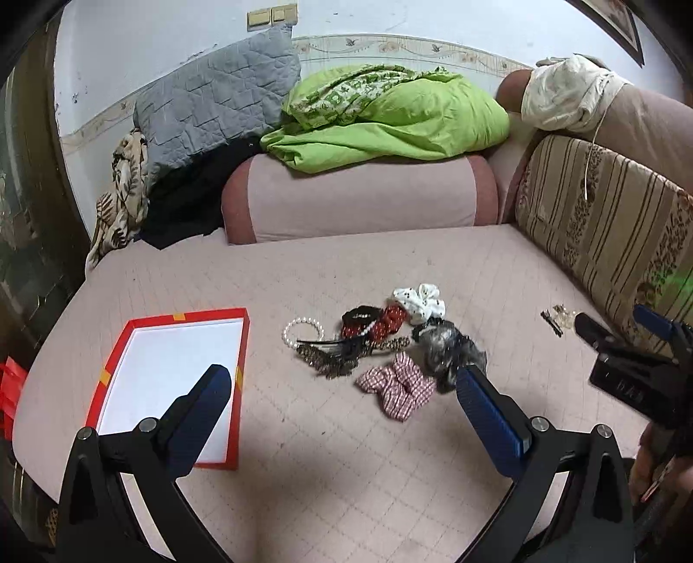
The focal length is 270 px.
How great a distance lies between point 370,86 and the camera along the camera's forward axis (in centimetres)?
53.6

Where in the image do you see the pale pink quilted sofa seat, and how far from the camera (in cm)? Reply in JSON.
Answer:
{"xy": [347, 468], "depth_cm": 24.1}

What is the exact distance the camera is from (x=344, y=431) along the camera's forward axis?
279 millimetres

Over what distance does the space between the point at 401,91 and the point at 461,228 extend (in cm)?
40.6

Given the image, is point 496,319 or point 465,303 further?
point 465,303

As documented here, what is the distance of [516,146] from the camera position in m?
0.589

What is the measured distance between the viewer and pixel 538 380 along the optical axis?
293 millimetres

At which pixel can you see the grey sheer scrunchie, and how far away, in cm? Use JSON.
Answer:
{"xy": [451, 351], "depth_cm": 31.5}

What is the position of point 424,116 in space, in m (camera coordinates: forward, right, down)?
(0.555, 0.205, -0.443)

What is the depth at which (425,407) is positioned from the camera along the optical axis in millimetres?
298

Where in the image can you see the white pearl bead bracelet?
(303, 331)

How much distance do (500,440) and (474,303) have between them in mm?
415

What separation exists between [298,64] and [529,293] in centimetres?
84.1

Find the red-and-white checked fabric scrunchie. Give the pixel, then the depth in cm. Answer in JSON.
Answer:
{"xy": [396, 386], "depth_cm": 29.9}

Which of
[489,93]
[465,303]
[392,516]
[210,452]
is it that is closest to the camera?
[392,516]

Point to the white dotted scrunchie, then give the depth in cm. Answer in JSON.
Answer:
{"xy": [420, 301], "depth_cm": 39.3}

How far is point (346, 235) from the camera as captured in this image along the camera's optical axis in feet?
2.163

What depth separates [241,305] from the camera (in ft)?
1.515

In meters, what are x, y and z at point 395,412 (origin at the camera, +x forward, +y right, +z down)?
(0.280, 0.059, 0.142)

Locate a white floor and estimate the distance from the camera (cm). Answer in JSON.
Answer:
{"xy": [167, 362], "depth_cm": 34.5}

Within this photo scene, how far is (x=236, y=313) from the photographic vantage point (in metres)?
0.415

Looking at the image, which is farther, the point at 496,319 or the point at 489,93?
the point at 489,93

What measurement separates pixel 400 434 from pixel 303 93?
727mm
